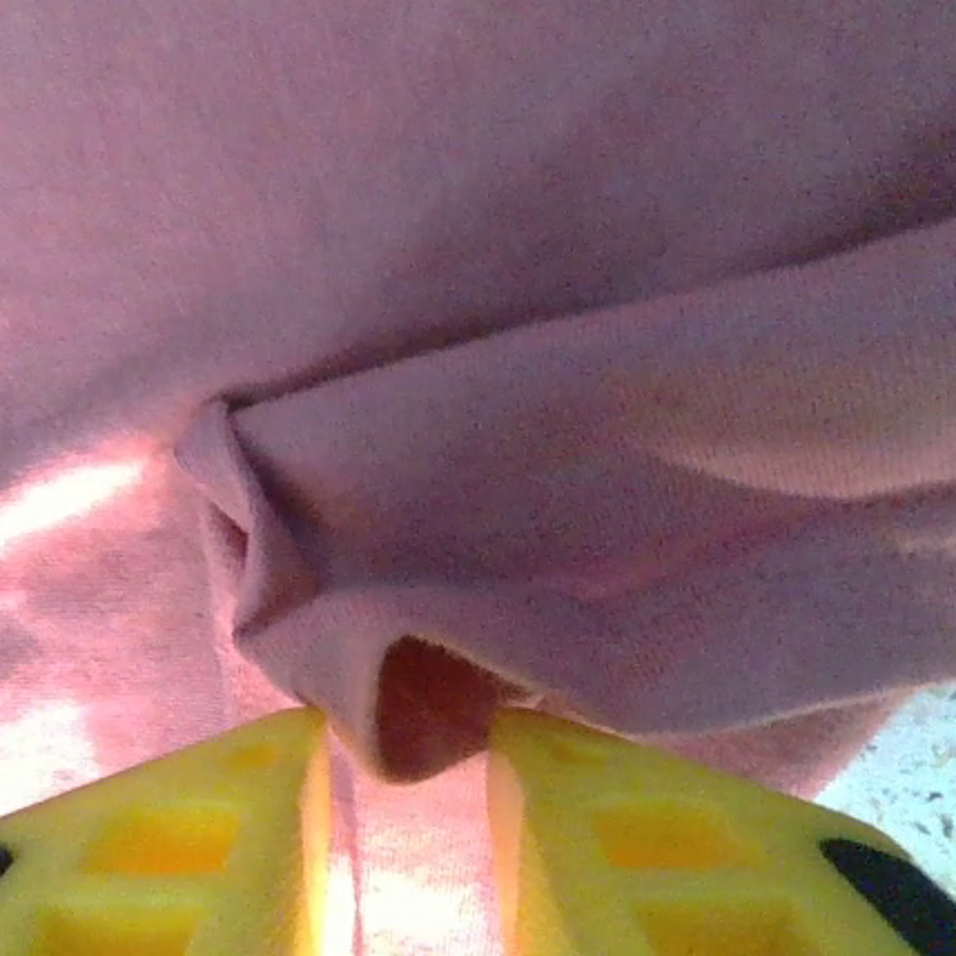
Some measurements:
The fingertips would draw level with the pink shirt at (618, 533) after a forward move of 1.4 centimetres.
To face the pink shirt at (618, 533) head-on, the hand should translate 2.3 centimetres right and 1.9 centimetres up.
